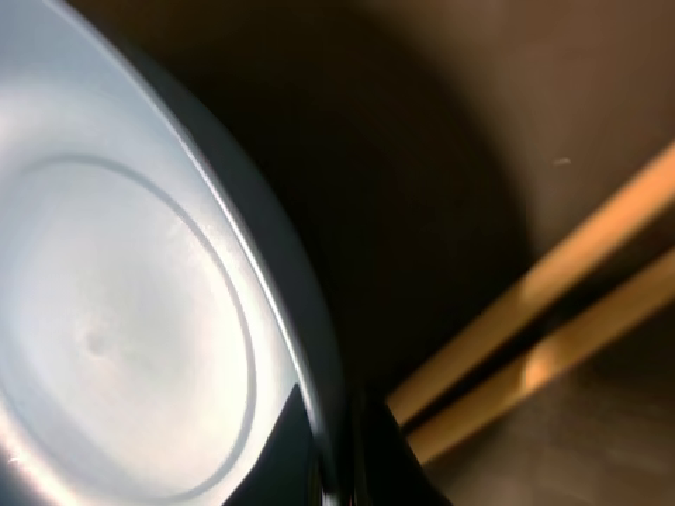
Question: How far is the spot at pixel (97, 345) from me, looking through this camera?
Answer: 0.145 m

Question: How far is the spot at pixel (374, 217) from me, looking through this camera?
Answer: 0.111 m

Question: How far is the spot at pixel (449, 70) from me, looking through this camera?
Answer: 0.099 m

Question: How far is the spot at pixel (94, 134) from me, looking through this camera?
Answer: 0.124 m

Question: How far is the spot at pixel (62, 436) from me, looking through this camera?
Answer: 0.157 m

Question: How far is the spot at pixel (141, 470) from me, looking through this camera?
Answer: 0.147 m

